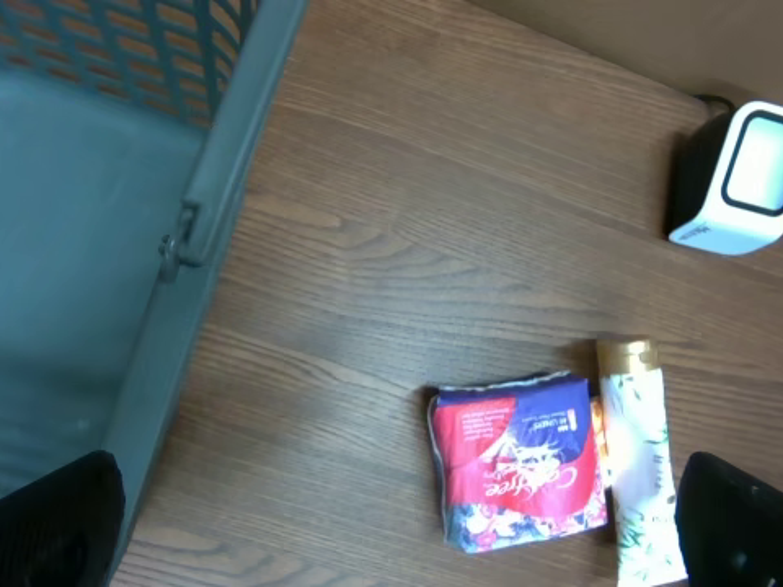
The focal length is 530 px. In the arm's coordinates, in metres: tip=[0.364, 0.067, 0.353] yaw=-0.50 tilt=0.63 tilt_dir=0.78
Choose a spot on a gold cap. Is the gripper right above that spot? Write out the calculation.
Gold cap: pixel (625, 356)
Going straight down, the gripper lands at: (301, 396)
Gap right in the image ≈ 0.262 m
Gap up in the image ≈ 0.035 m
Image right, in the arm's axes = (cos(yaw), sin(yaw)) = (cos(-0.50), sin(-0.50)) = (0.878, -0.479)
Image up, in the arm's axes = (-sin(yaw), cos(yaw)) = (0.479, 0.878)
Move = gap right × image right + gap up × image up = 0.262 × (0.878, -0.479) + 0.035 × (0.479, 0.878) = (0.247, -0.095) m
Target = tip + move = (0.364, 0.067) + (0.247, -0.095) = (0.611, -0.028) m
Length of the move = √(0.247² + (-0.095)²) = 0.265 m
Lined up (within 0.02 m)? 0.265 ≥ 0.02, so no
